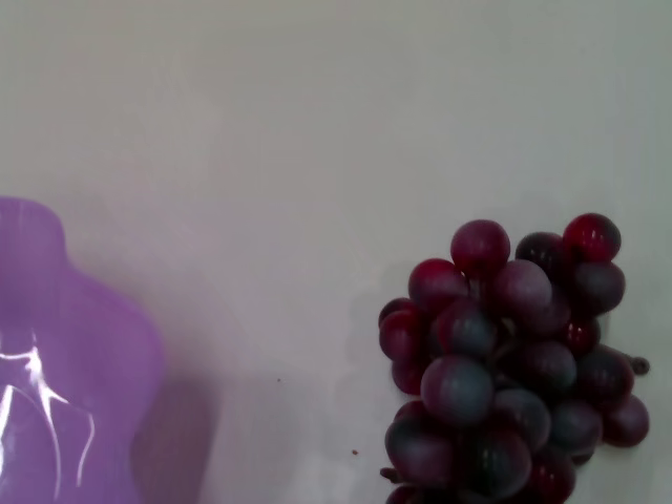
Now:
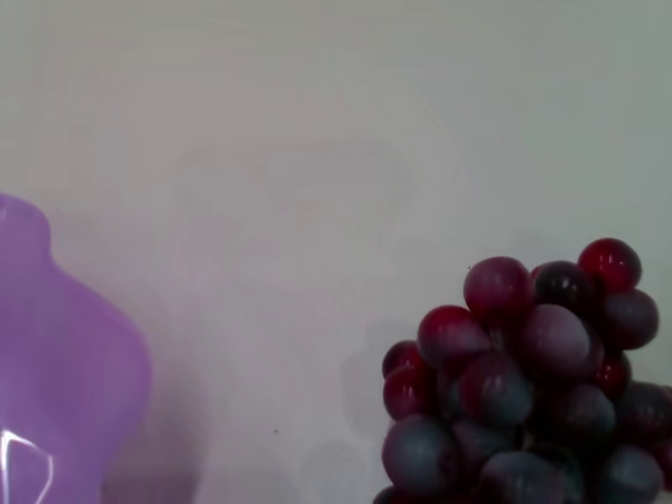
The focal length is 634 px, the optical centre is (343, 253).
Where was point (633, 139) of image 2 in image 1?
[598, 74]
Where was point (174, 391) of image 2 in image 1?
[190, 351]
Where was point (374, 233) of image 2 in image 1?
[355, 192]
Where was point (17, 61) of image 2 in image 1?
[8, 40]
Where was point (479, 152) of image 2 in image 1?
[450, 101]
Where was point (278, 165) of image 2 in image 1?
[263, 129]
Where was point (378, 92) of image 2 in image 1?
[353, 44]
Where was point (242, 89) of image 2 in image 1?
[222, 52]
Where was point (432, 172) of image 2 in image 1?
[406, 126]
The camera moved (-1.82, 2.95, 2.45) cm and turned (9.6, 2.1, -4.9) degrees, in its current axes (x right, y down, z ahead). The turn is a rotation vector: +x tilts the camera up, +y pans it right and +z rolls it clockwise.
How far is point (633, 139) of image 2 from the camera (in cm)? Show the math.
In image 1: (598, 74)
Lens distortion: small
Corrected for the turn = (598, 74) rotated by (-9.6, -2.1, 4.9) degrees = (574, 206)
Disparity in y = 206 − 139 = 67 px
Pixels from centre = 206 − 253 = -47 px
Depth = (focal length × move down − pixels from centre × move ahead) ÷ disparity = (634 × 2.95 − (-47) × 2.45) ÷ 67 = (1870.3 − (-115.15)) ÷ 67 = 1985.45 ÷ 67 = 29.6 cm
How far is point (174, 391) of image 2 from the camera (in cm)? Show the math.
In image 1: (190, 351)
Lens distortion: small
Corrected for the turn = (190, 351) rotated by (-9.6, -2.1, 4.9) degrees = (146, 450)
Disparity in y = 450 − 391 = 59 px
Pixels from centre = 450 − 253 = 197 px
Depth = (focal length × move down − pixels from centre × move ahead) ÷ disparity = (634 × 2.95 − 197 × 2.45) ÷ 59 = (1870.3 − 482.65) ÷ 59 = 1387.65 ÷ 59 = 23.5 cm
